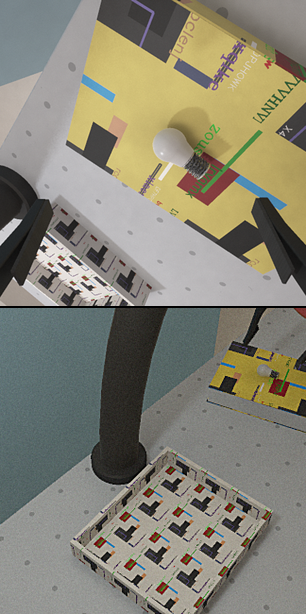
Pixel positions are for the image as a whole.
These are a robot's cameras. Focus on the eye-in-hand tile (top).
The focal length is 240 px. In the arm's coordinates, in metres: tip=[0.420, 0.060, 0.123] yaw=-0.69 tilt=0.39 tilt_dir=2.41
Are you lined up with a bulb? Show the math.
Bulb: at (179, 152)
Where the gripper would land: (175, 163)
Error right in the picture ≈ 0.002 m
Error up in the picture ≈ 0.009 m
Picture right, in the arm's axes = (cos(yaw), sin(yaw)) = (cos(-0.69), sin(-0.69)) = (0.771, -0.637)
Picture up, in the arm's axes = (-sin(yaw), cos(yaw)) = (0.637, 0.771)
Move = error right × picture right + error up × picture up = 0.002 × (0.771, -0.637) + 0.009 × (0.637, 0.771) = (0.007, 0.006) m
Target = tip + move = (0.420, 0.060) + (0.007, 0.006) = (0.427, 0.066) m
Distance to move = √(0.007² + 0.006²) = 0.009 m
Lined up (within 0.02 m)? 0.009 < 0.02, so yes
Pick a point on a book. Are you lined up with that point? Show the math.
Book: at (235, 129)
Where the gripper would land: (175, 163)
Error right in the picture ≈ 0.032 m
Error up in the picture ≈ 0.023 m
Picture right, in the arm's axes = (cos(yaw), sin(yaw)) = (cos(-0.69), sin(-0.69)) = (0.771, -0.637)
Picture up, in the arm's axes = (-sin(yaw), cos(yaw)) = (0.637, 0.771)
Move = error right × picture right + error up × picture up = 0.032 × (0.771, -0.637) + 0.023 × (0.637, 0.771) = (0.039, -0.003) m
Target = tip + move = (0.420, 0.060) + (0.039, -0.003) = (0.459, 0.057) m
Distance to move = √(0.039² + (-0.003)²) = 0.039 m
Lined up (within 0.02 m)? 0.039 ≥ 0.02, so no
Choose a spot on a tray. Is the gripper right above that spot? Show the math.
Tray: at (76, 278)
Where the gripper would land: (175, 163)
Error right in the picture ≈ -0.189 m
Error up in the picture ≈ -0.353 m
Picture right, in the arm's axes = (cos(yaw), sin(yaw)) = (cos(-0.69), sin(-0.69)) = (0.771, -0.637)
Picture up, in the arm's axes = (-sin(yaw), cos(yaw)) = (0.637, 0.771)
Move = error right × picture right + error up × picture up = -0.189 × (0.771, -0.637) + (-0.353) × (0.637, 0.771) = (-0.371, -0.152) m
Target = tip + move = (0.420, 0.060) + (-0.371, -0.152) = (0.049, -0.092) m
Distance to move = √((-0.371)² + (-0.152)²) = 0.401 m
Lined up (within 0.02 m)? 0.401 ≥ 0.02, so no
